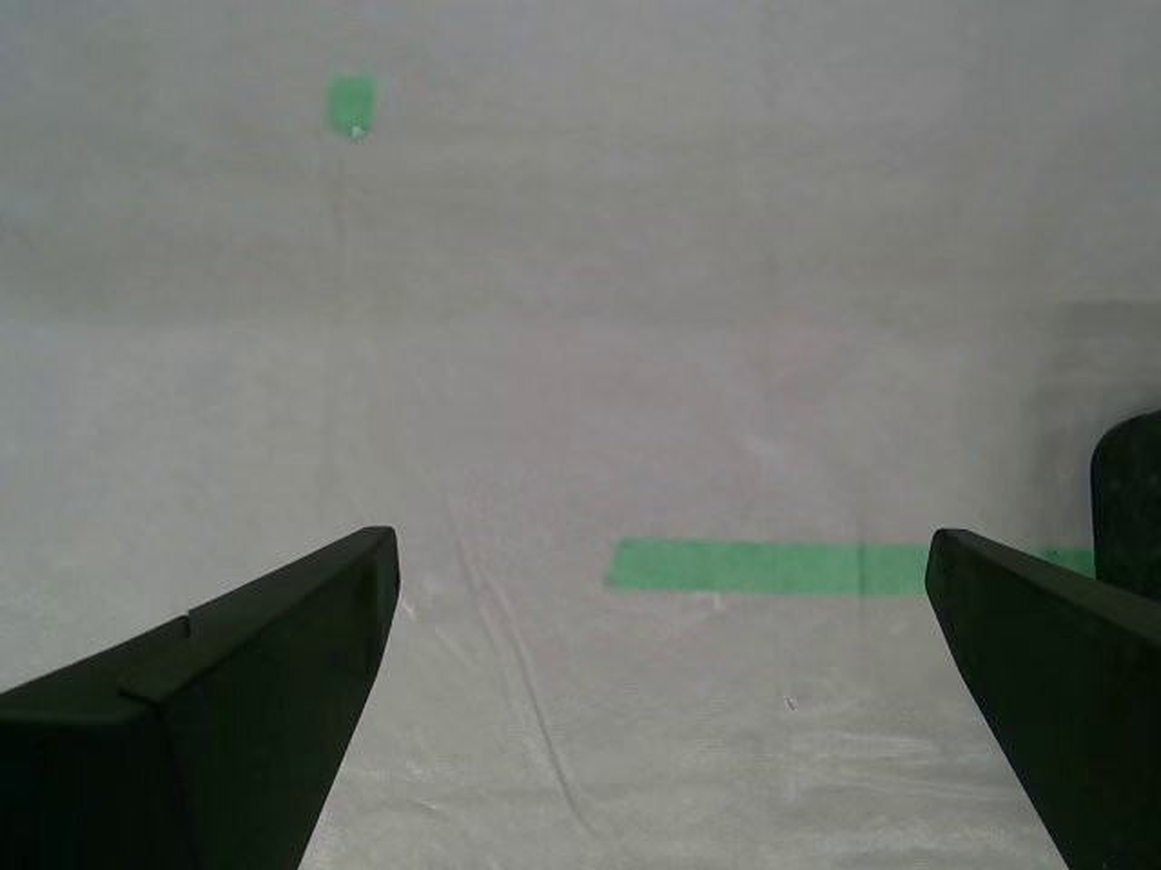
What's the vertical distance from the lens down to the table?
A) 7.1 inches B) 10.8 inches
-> B)
